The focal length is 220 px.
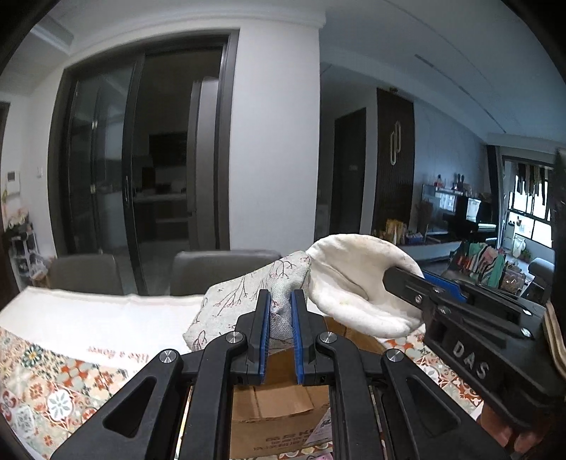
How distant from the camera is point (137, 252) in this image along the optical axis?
4.510ft

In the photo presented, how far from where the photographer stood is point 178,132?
280.9 centimetres

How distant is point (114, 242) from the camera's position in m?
1.324

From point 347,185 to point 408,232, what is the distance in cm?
115.2

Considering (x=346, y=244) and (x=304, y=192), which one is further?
(x=304, y=192)

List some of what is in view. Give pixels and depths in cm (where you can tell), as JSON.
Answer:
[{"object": "sock", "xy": [353, 283], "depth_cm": 15.0}, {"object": "open cardboard box", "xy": [279, 410], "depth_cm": 27.3}, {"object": "patterned cloth", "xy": [46, 393]}]

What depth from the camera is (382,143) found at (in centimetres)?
221.0

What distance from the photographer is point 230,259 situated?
2.164 ft

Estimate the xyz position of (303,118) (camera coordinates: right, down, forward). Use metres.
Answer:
(0.154, -0.808, 1.272)

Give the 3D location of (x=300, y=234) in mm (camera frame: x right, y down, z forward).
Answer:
(138, -41, 1511)

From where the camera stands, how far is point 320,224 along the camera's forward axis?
11.992 feet

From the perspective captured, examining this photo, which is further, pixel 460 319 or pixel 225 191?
pixel 225 191

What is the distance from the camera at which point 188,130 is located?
1.362 metres

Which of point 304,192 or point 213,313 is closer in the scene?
point 213,313

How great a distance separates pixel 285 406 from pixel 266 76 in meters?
1.593

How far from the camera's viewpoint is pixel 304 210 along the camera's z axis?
1465mm

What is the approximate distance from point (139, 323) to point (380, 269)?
555mm

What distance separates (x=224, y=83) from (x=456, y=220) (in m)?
3.784
